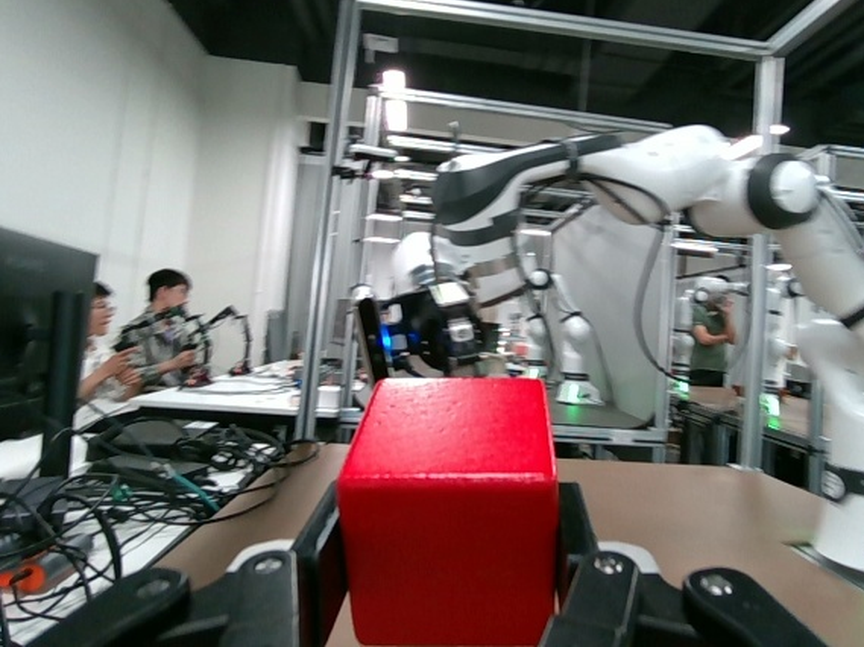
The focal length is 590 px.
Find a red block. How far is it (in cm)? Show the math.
Pixel: (447, 483)
Edge pixels: (340, 511), (558, 511)
Apparent span = 558 - 340 = 218 px
True span ~ 4.5 cm
Distance = focal length * true span / apparent span = 590 * 4.5 / 218 = 12.2 cm
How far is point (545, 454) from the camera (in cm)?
13.0
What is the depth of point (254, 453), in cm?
130.5
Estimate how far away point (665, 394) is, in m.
2.257
